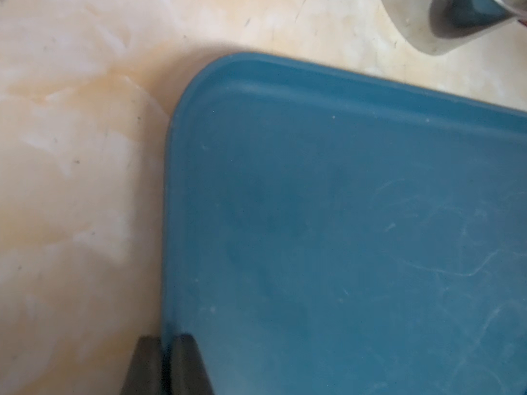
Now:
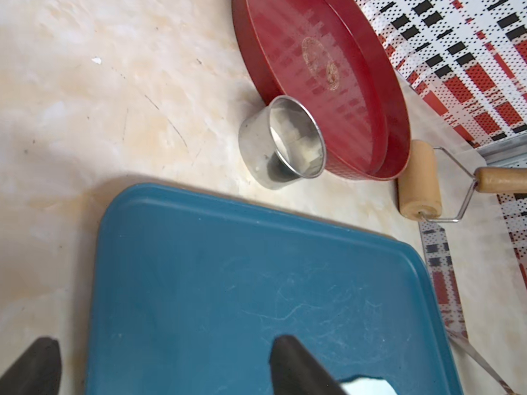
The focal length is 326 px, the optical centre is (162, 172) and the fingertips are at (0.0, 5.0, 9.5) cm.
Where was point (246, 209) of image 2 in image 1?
[411, 99]
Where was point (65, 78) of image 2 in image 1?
out of view
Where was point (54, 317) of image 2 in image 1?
[76, 279]
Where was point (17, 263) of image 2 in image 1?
[1, 192]
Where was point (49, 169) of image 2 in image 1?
[47, 28]
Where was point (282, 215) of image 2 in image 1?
[468, 108]
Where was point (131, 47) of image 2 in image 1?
out of view
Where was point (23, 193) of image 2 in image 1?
[3, 71]
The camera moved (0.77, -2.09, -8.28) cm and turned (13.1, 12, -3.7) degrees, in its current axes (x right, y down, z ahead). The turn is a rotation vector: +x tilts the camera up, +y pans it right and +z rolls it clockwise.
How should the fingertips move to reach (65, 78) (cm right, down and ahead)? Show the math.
Match in image 1: out of view, so can't triangulate
Depth by eye ≈ 21.0 cm
Right of the camera ≈ -6.3 cm
Down from the camera ≈ -5.6 cm
From the fingertips = (right, down, depth) - fingertips = (-6.3, -5.6, 21.0) - (0.0, 5.0, 9.5) = (-6.3, -10.6, 11.5) cm
Would closing now pinch that exact spot? no
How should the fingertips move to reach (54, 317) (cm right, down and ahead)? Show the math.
Match in image 1: (76, 279)
Lens distortion: small
With the camera's turn undone = (76, 279) rotated by (-13.1, -12, 3.7) degrees = (-29, 375)
Shift in x = -29 - 54 = -83 px
Pixels from centre = -29 - 162 = -191 px
Depth = (focal length × move right - pixels from centre × move ahead) / shift = (326 × 0.77 - (-191) × (-8.28)) / (-83) = (251.02 - 1581.48) / (-83) = -1330.46 / (-83) = 16.0 cm
Right of the camera ≈ -5.3 cm
Down from the camera ≈ 6.7 cm
From the fingertips = (right, down, depth) - fingertips = (-5.3, 6.7, 16.0) - (0.0, 5.0, 9.5) = (-5.3, 1.7, 6.5) cm
Would closing now pinch that exact spot? no
